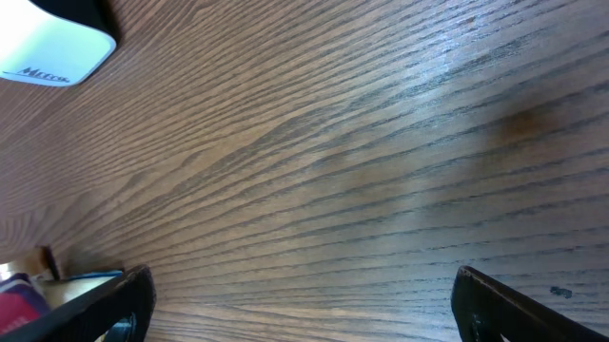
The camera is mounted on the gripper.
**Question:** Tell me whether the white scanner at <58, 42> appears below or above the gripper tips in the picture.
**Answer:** above

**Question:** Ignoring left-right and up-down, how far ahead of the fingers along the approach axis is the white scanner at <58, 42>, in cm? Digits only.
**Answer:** 15.0

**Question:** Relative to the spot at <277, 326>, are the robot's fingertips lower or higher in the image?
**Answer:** higher

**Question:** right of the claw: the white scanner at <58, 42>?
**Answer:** no

